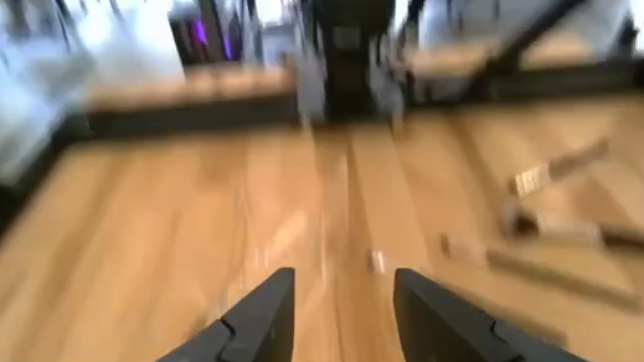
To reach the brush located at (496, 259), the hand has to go right.
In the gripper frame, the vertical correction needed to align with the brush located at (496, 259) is 8.5 centimetres down.
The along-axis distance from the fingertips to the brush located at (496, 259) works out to 19.4 centimetres.
